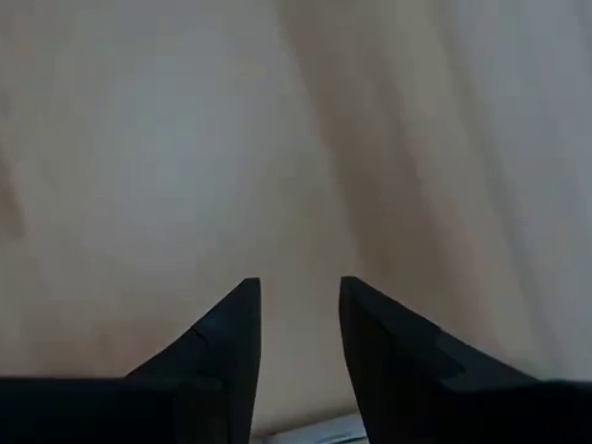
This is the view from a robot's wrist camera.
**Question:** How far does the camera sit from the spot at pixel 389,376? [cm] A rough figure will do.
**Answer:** Estimated at 7 cm.

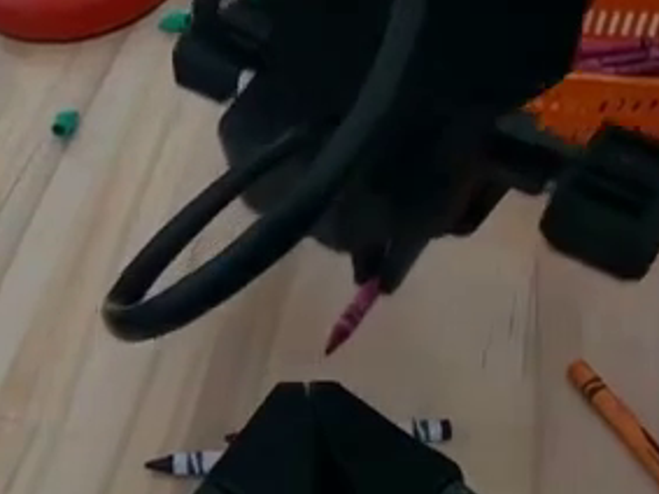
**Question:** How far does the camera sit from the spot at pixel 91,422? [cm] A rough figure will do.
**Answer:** Estimated at 32 cm.

